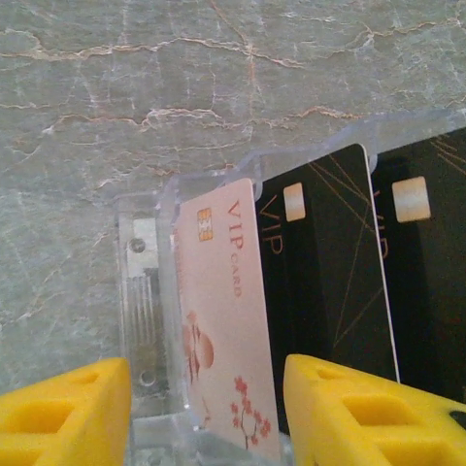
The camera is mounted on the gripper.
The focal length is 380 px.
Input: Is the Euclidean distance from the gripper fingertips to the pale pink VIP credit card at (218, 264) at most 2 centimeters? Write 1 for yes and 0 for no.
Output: 0
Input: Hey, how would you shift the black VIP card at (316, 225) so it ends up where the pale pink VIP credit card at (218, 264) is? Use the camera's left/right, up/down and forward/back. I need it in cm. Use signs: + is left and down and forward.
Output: +2.7, +1.3, +1.9
